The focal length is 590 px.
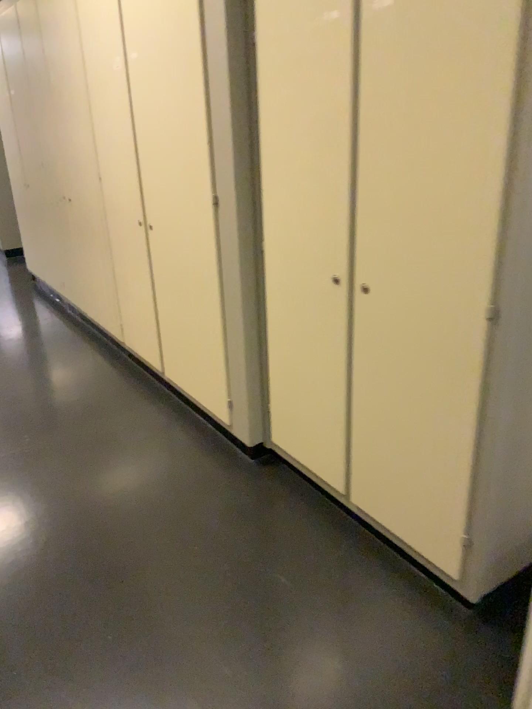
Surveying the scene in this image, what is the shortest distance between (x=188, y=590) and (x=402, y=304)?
3.75 feet

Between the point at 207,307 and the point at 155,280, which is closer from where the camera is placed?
the point at 207,307

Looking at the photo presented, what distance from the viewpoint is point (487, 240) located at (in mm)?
1393

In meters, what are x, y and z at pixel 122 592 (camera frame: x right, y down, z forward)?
(-0.47, 0.80, 1.92)

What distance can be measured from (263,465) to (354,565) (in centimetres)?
70

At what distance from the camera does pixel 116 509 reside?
2.33 meters

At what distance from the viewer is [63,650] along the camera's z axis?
173cm

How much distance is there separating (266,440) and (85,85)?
209cm

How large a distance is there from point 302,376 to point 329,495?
19.5 inches

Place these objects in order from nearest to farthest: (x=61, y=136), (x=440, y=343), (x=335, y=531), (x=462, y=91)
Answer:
1. (x=462, y=91)
2. (x=440, y=343)
3. (x=335, y=531)
4. (x=61, y=136)

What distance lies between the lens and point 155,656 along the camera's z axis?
169 cm

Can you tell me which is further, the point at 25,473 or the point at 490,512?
the point at 25,473

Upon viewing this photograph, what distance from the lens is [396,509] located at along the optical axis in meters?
1.91

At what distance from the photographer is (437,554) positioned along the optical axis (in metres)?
1.78

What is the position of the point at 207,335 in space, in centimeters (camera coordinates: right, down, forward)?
(-25, -5, 261)

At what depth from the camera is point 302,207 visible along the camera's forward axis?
1956 mm

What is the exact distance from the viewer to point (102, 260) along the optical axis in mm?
3635

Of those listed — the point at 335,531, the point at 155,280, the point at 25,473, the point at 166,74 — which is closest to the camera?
the point at 335,531

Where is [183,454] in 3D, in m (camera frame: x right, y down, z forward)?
(-0.37, 0.49, 2.69)

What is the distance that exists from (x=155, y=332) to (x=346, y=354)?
4.92ft

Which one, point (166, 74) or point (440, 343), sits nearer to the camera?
point (440, 343)

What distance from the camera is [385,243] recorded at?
167 centimetres

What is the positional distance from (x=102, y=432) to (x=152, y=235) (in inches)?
39.4
